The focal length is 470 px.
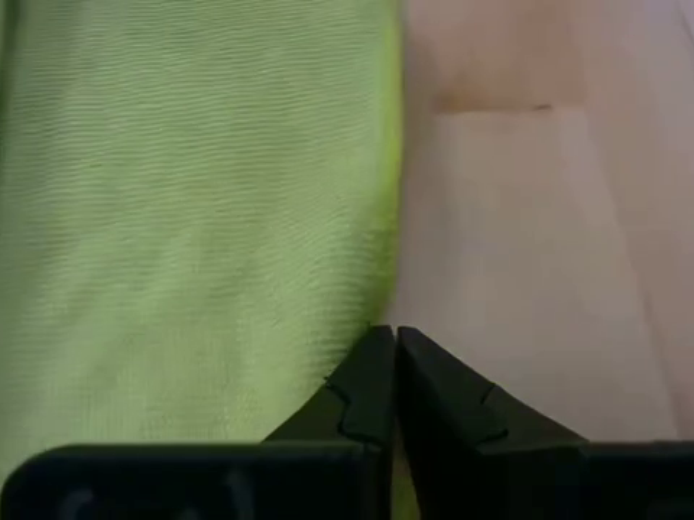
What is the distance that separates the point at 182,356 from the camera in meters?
0.111

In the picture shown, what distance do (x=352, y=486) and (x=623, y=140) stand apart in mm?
123

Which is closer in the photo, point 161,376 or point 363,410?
point 363,410

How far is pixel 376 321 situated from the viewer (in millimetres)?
109

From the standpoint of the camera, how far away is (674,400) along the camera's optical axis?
99 mm

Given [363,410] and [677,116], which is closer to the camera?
[363,410]

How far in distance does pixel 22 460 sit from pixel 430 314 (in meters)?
0.100

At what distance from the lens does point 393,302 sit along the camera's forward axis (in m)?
0.113

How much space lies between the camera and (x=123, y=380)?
0.362ft

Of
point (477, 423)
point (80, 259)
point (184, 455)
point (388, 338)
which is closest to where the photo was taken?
point (184, 455)

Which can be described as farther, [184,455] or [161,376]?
[161,376]

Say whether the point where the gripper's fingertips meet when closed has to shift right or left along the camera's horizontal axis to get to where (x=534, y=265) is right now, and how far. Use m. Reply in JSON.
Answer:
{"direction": "right", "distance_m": 0.034}

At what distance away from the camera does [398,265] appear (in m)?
0.115

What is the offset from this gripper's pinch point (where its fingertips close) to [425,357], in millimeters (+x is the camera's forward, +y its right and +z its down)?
(-23, 3, -2)

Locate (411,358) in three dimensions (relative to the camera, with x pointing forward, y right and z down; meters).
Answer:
(0.087, 0.012, 0.018)

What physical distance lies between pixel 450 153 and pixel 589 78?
0.046 m

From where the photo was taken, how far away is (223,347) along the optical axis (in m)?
0.112

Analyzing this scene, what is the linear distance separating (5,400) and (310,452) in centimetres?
11.2

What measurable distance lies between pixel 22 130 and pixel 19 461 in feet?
0.290

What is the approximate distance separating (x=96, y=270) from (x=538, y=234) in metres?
0.111

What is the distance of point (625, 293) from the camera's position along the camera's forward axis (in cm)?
10.8

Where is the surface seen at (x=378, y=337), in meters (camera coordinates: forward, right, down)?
(0.098, 0.007, 0.016)

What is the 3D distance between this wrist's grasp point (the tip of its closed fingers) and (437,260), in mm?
23

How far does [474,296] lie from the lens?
11.1 centimetres

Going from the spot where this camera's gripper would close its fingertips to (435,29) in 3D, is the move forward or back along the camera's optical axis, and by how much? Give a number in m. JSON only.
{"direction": "forward", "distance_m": 0.031}

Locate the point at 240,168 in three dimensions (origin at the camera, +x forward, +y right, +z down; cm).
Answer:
(12.4, -2.8, -2.4)

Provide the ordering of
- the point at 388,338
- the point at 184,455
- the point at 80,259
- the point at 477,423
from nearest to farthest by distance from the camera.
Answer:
1. the point at 184,455
2. the point at 477,423
3. the point at 388,338
4. the point at 80,259
